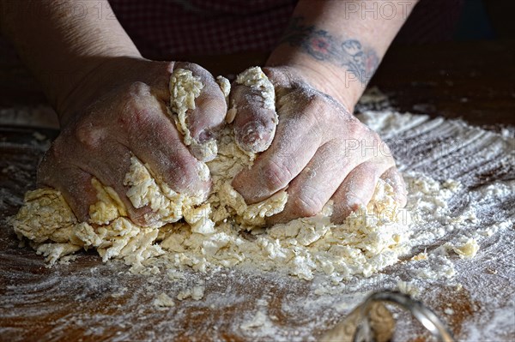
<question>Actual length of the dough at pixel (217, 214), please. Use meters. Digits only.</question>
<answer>0.220</answer>
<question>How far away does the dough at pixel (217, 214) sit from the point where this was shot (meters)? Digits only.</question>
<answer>0.596</answer>
